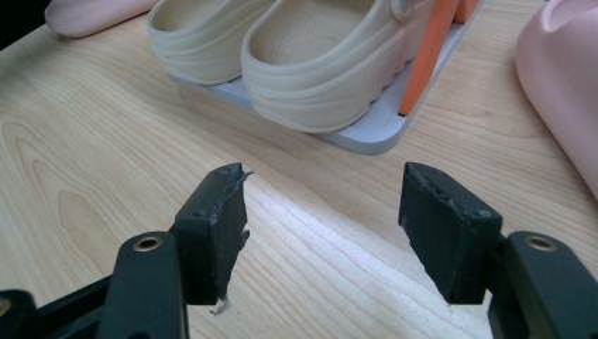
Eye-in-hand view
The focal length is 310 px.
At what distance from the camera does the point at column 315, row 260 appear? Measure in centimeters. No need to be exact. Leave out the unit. 17
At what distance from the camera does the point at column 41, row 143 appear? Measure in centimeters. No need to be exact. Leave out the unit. 28
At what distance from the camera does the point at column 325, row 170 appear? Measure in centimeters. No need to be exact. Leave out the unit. 20
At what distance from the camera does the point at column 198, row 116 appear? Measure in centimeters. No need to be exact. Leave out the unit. 26
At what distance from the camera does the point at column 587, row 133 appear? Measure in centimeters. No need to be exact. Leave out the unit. 16
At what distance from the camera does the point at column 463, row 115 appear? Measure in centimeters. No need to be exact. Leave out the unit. 21
